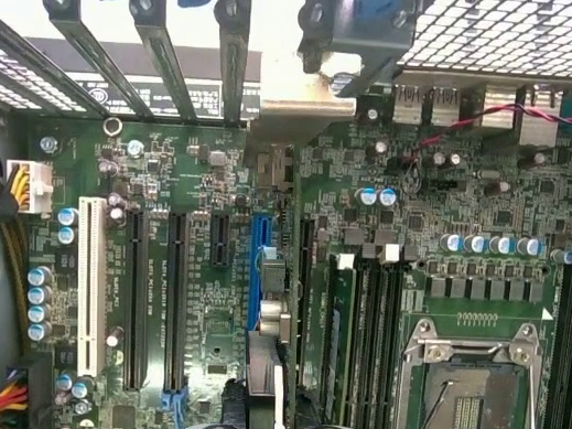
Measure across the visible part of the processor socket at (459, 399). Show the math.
Physical size ≈ 7.3 cm
Endpoints: (398, 397), (536, 403)
Size in pixels = √((536 − 398)² + (403 − 397)²) = 138 px
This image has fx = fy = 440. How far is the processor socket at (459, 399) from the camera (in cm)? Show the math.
Depth = focal length × physical size ÷ size in pixels = 440 × 7.3 ÷ 138 = 23.3 cm
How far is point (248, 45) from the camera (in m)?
0.113
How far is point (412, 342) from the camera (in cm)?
22.5
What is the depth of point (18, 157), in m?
0.210
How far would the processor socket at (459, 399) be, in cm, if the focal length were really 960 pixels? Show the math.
Depth = focal length × physical size ÷ size in pixels = 960 × 7.3 ÷ 138 = 50.8 cm
